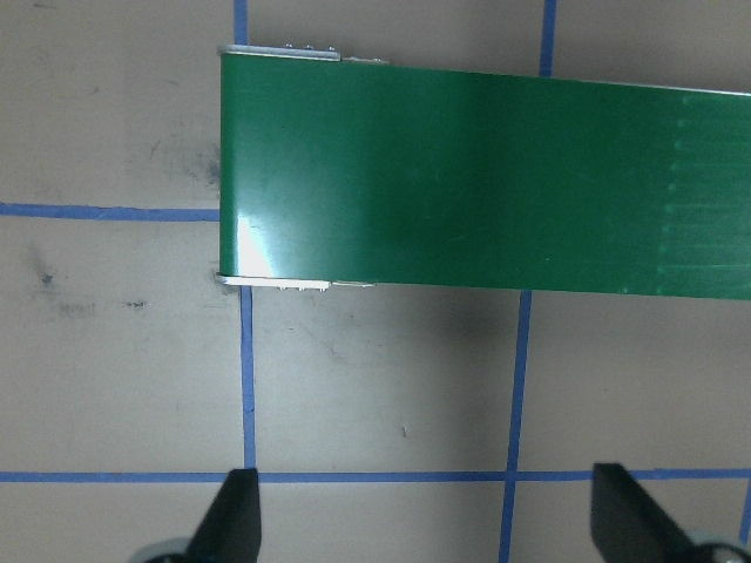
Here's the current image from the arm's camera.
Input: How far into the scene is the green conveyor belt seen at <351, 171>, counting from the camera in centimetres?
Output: 37.8
